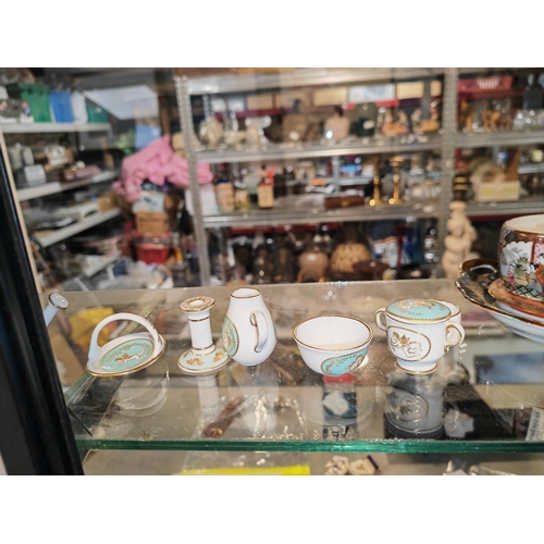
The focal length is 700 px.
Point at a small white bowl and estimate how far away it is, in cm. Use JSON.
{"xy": [333, 343], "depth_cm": 50.7}
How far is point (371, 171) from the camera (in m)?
1.29
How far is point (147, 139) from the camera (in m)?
1.28
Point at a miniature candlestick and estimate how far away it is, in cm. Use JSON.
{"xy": [200, 340], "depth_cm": 51.7}
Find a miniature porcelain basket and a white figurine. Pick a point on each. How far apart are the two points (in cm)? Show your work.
Miniature porcelain basket: pixel (124, 348), depth ≈ 53.6 cm
White figurine: pixel (457, 239), depth ≈ 106.4 cm
Gap in the image plane ≈ 40.9 cm
Depth gap = 106.4 - 53.6 = 52.8 cm
Straight-line distance = √(gap in the image plane² + depth gap²) = √(40.9² + 52.8²) = 66.8 cm
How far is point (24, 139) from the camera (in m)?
1.04
